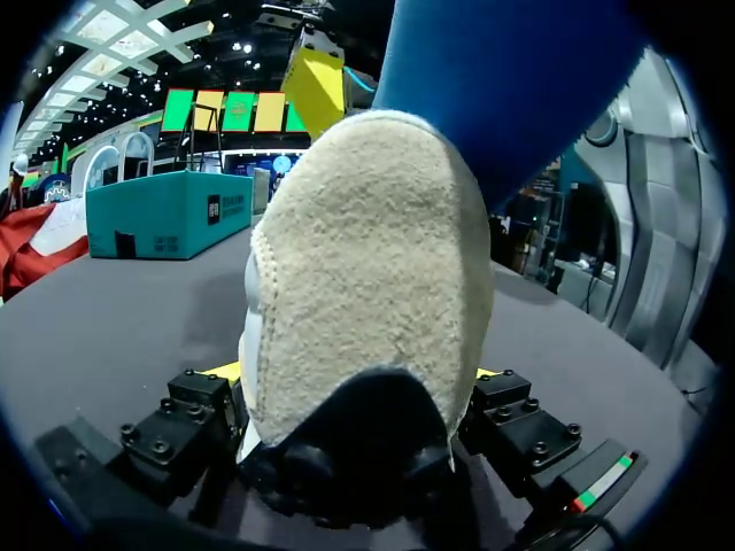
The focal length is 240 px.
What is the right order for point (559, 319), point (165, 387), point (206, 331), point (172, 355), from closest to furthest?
point (165, 387), point (172, 355), point (206, 331), point (559, 319)

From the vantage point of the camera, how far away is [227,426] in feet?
0.202

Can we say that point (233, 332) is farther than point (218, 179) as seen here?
No

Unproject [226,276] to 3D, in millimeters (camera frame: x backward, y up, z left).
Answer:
(-273, -1, 167)

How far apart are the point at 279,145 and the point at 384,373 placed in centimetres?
655.3

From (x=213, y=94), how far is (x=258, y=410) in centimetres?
723.6

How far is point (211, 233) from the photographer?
390 millimetres

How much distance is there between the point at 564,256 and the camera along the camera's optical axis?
1.418 metres

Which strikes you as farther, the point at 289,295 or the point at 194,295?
the point at 194,295

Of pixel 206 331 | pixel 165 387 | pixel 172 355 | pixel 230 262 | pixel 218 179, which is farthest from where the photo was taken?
pixel 218 179

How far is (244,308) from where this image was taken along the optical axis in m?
0.206

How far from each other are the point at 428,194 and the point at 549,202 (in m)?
2.596

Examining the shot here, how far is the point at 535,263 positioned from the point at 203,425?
106.06 inches

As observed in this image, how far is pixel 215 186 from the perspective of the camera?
37.5cm

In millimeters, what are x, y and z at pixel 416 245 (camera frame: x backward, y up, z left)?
(-47, 6, -11)

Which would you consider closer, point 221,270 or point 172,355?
point 172,355

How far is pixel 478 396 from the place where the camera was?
0.211 feet

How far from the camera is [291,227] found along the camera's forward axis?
0.047m

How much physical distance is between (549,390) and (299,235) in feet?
0.628

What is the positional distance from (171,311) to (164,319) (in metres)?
0.016

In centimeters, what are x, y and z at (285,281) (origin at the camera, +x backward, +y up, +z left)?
(-4.6, -0.1, 1.5)

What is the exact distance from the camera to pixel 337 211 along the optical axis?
4.6cm

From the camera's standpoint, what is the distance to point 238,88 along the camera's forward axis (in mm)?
4279
